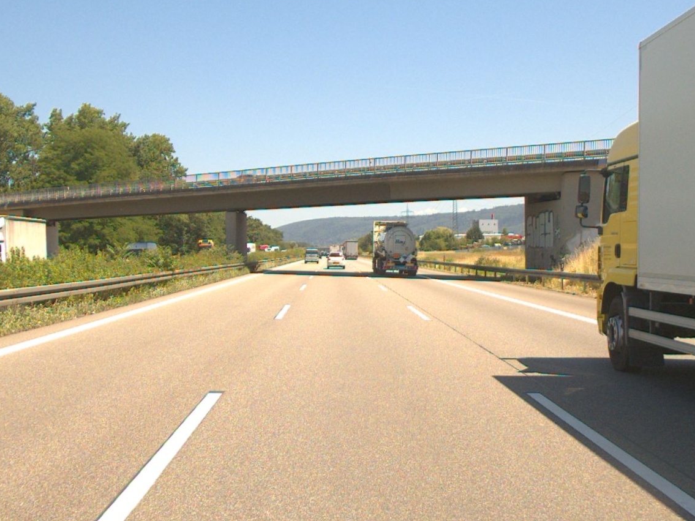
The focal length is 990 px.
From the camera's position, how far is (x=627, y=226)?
13.2 meters

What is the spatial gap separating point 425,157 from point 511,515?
57.0m

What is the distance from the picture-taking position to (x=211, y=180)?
7595 cm

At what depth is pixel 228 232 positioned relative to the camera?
249ft

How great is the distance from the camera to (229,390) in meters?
11.0

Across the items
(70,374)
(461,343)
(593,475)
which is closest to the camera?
(593,475)

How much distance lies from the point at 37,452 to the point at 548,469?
3.80 meters

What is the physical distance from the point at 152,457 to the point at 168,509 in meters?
1.64

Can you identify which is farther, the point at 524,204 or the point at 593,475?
the point at 524,204

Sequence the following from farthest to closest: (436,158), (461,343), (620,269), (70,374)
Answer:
(436,158), (461,343), (620,269), (70,374)

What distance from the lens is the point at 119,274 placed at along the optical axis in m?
29.2

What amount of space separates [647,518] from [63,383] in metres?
7.55

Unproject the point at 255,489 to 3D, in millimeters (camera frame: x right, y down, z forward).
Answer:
(-597, 1422, 6474)

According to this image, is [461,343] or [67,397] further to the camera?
[461,343]

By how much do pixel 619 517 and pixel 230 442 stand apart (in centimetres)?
329

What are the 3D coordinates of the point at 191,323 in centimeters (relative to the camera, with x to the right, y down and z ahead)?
(-328, 127, 2092)

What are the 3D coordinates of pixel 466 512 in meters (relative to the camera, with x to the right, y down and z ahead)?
(0.71, 1.43, 5.89)

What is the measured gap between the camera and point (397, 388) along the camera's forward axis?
37.1ft

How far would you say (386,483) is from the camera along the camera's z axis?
21.6 feet

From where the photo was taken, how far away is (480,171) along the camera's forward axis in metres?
59.0

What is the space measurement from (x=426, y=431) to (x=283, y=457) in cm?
167

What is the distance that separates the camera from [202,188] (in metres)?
75.1

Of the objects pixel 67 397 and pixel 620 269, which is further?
pixel 620 269
